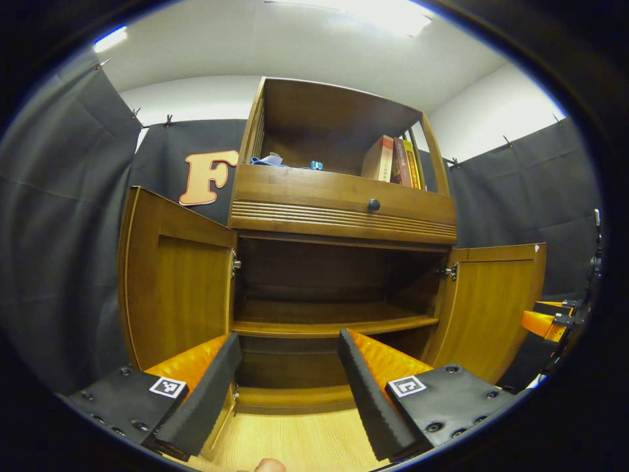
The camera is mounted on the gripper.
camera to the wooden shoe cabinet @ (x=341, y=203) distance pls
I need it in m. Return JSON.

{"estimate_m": 0.425}

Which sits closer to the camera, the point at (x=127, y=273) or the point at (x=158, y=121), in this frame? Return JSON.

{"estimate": "point at (x=127, y=273)"}

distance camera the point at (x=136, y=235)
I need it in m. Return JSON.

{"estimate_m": 0.103}

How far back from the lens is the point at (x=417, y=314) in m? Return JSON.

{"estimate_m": 0.544}

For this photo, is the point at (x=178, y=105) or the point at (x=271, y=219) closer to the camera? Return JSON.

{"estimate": "point at (x=271, y=219)"}

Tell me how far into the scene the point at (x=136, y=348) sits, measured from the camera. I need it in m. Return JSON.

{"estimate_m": 0.086}

